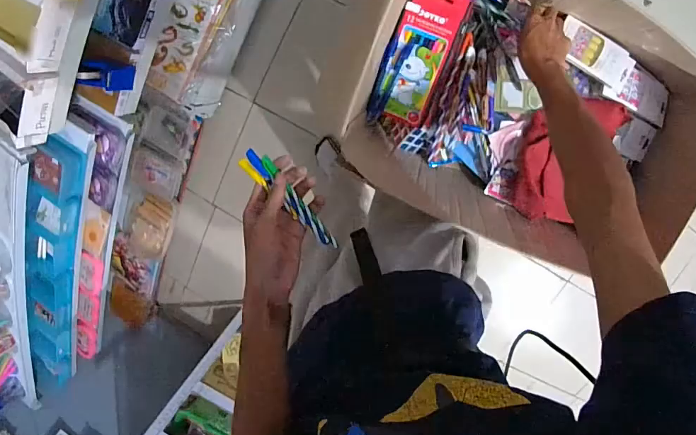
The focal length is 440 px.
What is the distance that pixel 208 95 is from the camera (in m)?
1.236

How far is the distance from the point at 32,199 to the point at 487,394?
1.077m

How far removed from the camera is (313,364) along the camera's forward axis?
1.545 feet

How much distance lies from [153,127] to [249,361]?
103.4 centimetres

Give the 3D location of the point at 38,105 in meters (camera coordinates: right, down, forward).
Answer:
(-0.585, -0.197, 0.648)

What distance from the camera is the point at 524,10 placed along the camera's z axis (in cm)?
59.6

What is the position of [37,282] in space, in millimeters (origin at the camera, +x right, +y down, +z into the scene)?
(-833, 191, 948)

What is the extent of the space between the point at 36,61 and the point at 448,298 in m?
0.778

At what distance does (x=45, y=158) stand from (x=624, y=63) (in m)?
1.166

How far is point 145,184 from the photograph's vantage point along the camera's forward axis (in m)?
1.338

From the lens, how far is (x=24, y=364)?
2.967 feet

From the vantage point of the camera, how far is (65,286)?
97.8 centimetres

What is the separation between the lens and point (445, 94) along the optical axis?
2.135 feet

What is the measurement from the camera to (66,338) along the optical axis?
42.11 inches

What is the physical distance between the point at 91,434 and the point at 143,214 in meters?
0.771

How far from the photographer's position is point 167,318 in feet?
5.405

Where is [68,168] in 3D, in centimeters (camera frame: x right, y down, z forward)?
(-63.6, -9.9, 84.0)
